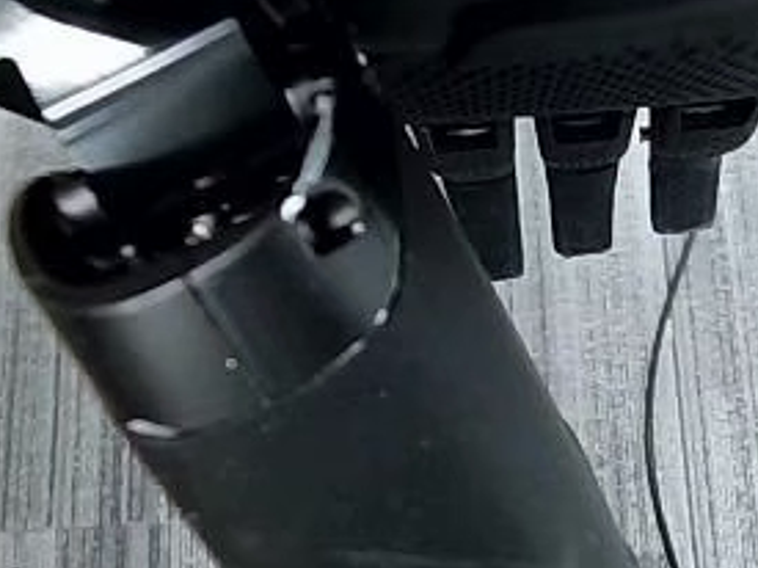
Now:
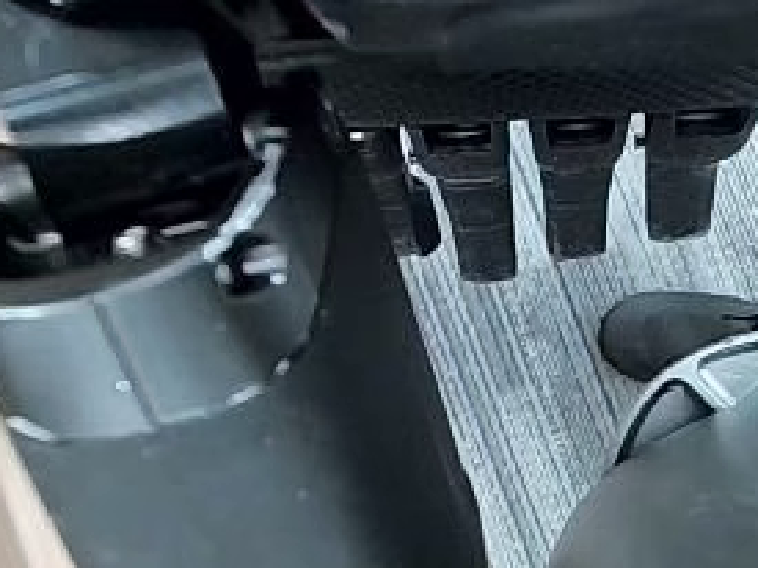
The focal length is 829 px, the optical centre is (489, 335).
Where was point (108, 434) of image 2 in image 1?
moved
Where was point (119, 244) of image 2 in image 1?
moved
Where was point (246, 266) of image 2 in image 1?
moved
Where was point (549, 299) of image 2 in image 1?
hidden
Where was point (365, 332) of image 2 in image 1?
on the gripper
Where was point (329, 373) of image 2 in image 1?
on the gripper
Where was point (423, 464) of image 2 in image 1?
on the gripper
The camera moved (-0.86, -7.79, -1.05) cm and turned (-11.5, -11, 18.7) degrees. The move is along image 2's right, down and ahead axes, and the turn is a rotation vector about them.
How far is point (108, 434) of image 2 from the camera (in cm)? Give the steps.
Match in image 1: it moved, so can't triangulate
Depth ≈ 6.0 cm
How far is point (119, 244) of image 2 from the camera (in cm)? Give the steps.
Match in image 1: it moved, so can't triangulate
Depth ≈ 6.0 cm
